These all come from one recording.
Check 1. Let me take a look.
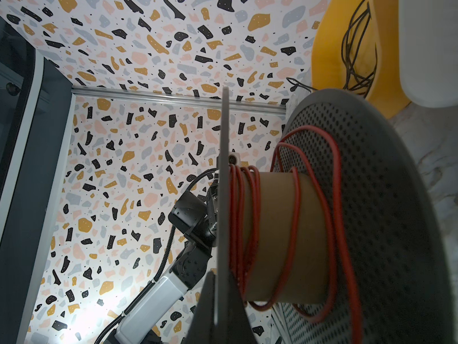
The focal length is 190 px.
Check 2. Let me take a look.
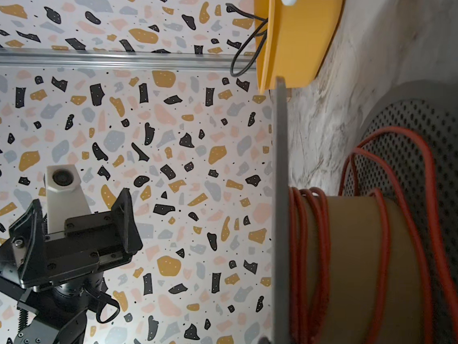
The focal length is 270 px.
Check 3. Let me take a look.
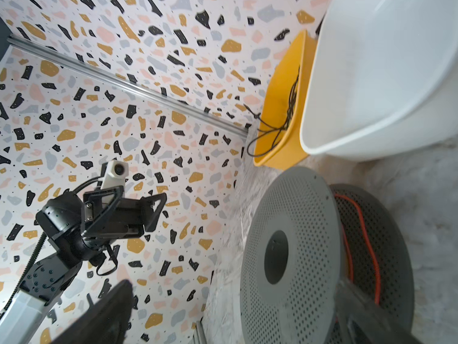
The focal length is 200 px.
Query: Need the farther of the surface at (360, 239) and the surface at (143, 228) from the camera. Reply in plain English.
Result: When the surface at (360, 239) and the surface at (143, 228) are compared by camera distance, the farther is the surface at (143, 228).
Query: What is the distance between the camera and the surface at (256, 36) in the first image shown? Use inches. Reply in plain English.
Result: The camera is separated from the surface at (256, 36) in the first image shown by 20.9 inches.
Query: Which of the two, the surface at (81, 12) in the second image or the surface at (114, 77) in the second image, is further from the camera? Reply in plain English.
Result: Comparing the surface at (81, 12) in the second image with the surface at (114, 77) in the second image, the object at greater depth is the surface at (114, 77) in the second image.
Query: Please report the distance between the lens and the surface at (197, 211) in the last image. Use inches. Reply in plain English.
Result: From where the picture was taken, the surface at (197, 211) in the last image is about 33.0 inches away.
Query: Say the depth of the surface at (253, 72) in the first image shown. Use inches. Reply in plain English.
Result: The photo places the surface at (253, 72) in the first image shown at a depth of 26.3 inches.
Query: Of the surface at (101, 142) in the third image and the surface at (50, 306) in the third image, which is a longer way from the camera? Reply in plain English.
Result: Between the surface at (101, 142) in the third image and the surface at (50, 306) in the third image, the greater distance from the camera belongs to the surface at (101, 142) in the third image.
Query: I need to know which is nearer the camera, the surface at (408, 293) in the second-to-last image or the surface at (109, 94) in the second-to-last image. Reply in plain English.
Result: Of the two, the surface at (408, 293) in the second-to-last image and the surface at (109, 94) in the second-to-last image, the one nearest the camera is the surface at (408, 293) in the second-to-last image.
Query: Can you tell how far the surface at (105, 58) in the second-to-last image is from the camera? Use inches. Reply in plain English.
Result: From the lens, the surface at (105, 58) in the second-to-last image is about 33.2 inches away.
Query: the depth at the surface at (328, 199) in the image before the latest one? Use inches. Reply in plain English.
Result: The surface at (328, 199) in the image before the latest one has a depth from the camera of 4.9 inches.
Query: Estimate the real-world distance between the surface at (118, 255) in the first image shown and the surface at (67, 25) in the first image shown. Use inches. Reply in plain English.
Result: Measured in 3D, the distance from the surface at (118, 255) in the first image shown to the surface at (67, 25) in the first image shown is 29.7 inches.
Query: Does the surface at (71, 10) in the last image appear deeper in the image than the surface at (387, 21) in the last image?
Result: yes
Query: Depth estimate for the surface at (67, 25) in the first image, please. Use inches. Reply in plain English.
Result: The surface at (67, 25) in the first image lies at roughly 21.4 inches from the camera.
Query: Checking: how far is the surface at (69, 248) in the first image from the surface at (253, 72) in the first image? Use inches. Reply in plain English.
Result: Measured point to point, the surface at (69, 248) in the first image and the surface at (253, 72) in the first image are 38.1 inches apart.
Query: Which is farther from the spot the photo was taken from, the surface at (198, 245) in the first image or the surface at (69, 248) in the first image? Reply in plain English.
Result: Checking the surface at (198, 245) in the first image against the surface at (69, 248) in the first image, the farther from the camera turns out to be the surface at (69, 248) in the first image.
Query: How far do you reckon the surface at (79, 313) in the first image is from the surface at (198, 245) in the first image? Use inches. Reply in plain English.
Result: Taking depth into account, the surface at (79, 313) in the first image and the surface at (198, 245) in the first image are 28.7 inches apart.
